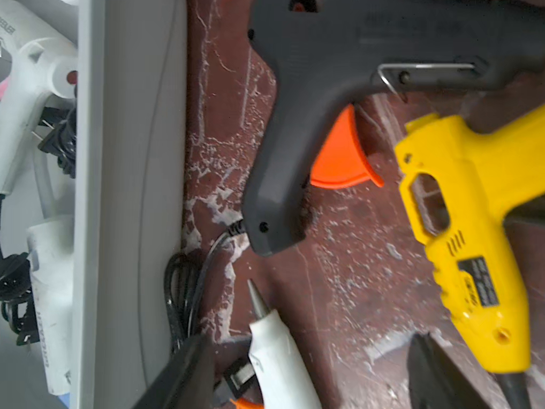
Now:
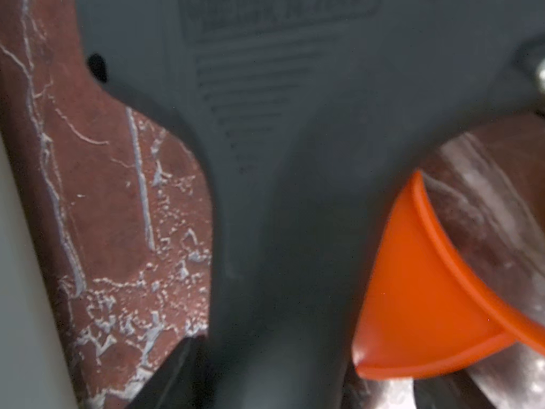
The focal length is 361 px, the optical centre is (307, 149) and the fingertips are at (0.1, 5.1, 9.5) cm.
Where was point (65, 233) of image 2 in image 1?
[201, 112]
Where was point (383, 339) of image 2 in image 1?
[324, 169]
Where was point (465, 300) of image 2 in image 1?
[361, 159]
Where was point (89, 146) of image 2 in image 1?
[225, 71]
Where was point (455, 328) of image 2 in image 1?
[350, 169]
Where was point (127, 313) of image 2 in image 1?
[220, 157]
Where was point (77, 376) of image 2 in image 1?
[185, 186]
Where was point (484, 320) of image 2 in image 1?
[360, 168]
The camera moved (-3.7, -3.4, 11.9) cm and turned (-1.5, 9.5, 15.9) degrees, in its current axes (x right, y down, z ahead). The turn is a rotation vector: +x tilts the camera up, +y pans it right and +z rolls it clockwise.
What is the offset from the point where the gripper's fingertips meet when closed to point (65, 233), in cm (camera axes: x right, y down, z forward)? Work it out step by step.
Same point in image 1: (201, 112)
Lens distortion: small, but non-square pixels can throw off triangulation
Estimated depth: about 13.6 cm
Right of the camera: about -9.1 cm
Down from the camera: about 3.0 cm
From the fingertips = (right, down, depth) - fingertips = (-9.1, 3.0, 13.6) - (0.1, 5.1, 9.5) = (-9.2, -2.1, 4.1) cm
Would closing now pinch that exact spot? no
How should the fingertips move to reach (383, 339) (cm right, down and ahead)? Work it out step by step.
Same point in image 1: (324, 169)
Lens distortion: small
Corrected for the turn = (324, 169) rotated by (1.5, -9.5, -15.9) degrees = (268, 163)
Parallax in y = 163 - 339 = -176 px
Pixels from centre = 163 - 149 = 14 px
Depth = (focal length * move down - pixels from centre * move ahead) / parallax = (361 * (-3.4) - 14 * 11.9) / (-176) = (-1227.4 - 166.6) / (-176) = -1394 / (-176) = 7.9 cm
Right of the camera: about 1.7 cm
Down from the camera: about 3.9 cm
From the fingertips = (right, down, depth) - fingertips = (1.7, 3.9, 7.9) - (0.1, 5.1, 9.5) = (1.6, -1.2, -1.6) cm
Would closing now pinch that exact spot? maybe
